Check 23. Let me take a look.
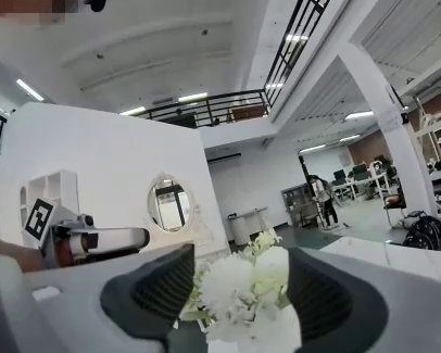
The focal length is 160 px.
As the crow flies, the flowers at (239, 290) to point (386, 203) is 356 cm.
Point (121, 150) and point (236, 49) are 506 cm apart.
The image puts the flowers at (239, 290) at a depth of 13 cm.
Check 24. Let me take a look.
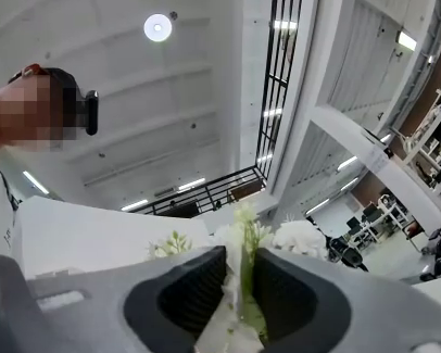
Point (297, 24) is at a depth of 172 cm.
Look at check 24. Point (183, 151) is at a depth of 652 cm.
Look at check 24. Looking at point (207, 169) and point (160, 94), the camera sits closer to point (160, 94).
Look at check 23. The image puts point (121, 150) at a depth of 196 cm.
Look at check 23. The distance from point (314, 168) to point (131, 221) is 618 cm.
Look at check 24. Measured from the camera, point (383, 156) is 116 cm away.
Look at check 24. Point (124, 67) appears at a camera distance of 377 cm.
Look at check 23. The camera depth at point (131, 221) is 181 cm.
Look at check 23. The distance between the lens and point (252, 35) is 350 cm.
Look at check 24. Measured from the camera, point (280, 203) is 404 cm away.
